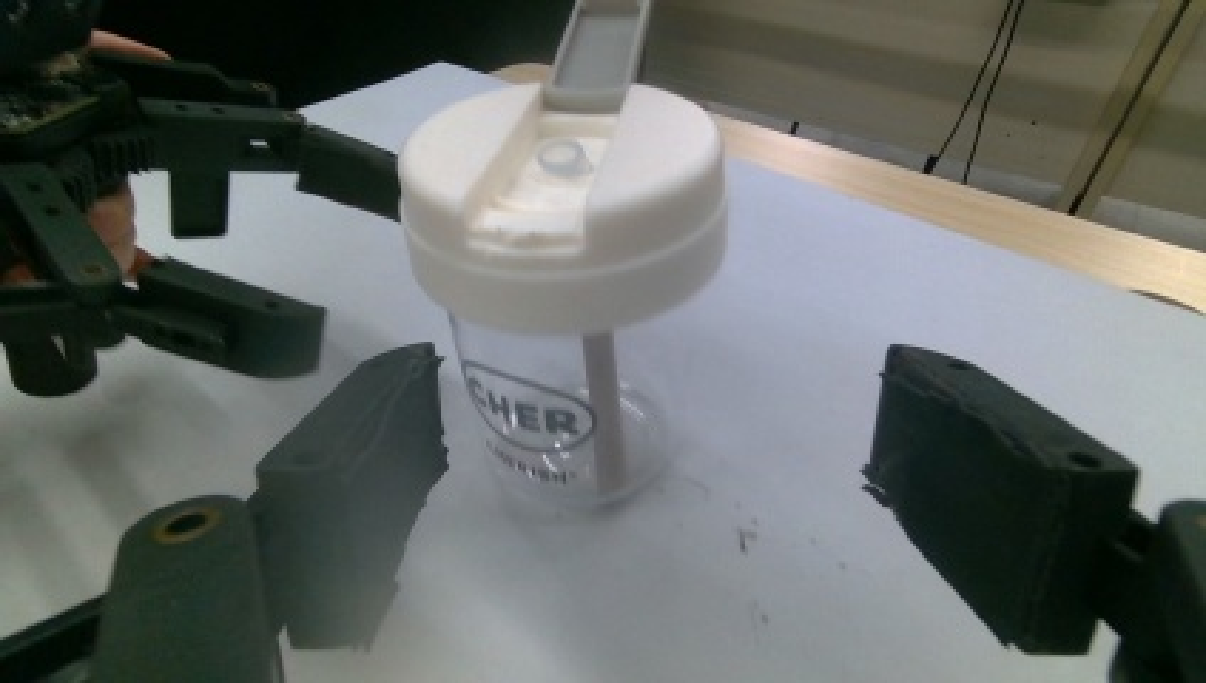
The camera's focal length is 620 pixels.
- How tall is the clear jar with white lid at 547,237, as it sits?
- 11.7 cm
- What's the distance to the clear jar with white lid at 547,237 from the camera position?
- 12.3 cm
